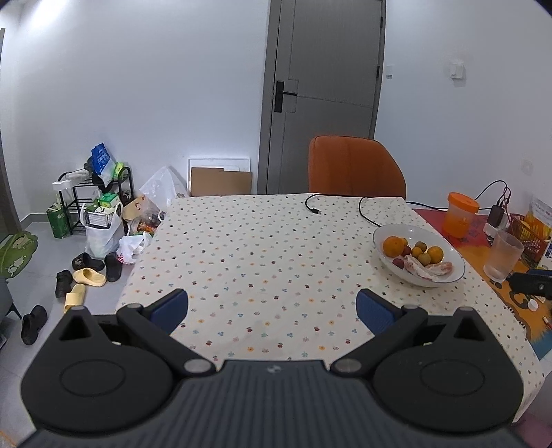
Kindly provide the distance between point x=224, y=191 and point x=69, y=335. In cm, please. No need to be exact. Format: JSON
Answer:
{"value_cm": 184}
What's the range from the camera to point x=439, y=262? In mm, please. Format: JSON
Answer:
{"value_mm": 447}
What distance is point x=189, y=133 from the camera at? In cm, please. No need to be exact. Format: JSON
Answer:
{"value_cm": 170}
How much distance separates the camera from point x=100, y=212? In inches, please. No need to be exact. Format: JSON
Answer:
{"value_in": 57}
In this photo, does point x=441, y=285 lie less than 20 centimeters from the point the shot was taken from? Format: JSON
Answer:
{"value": false}
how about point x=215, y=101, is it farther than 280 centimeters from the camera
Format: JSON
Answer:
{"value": false}
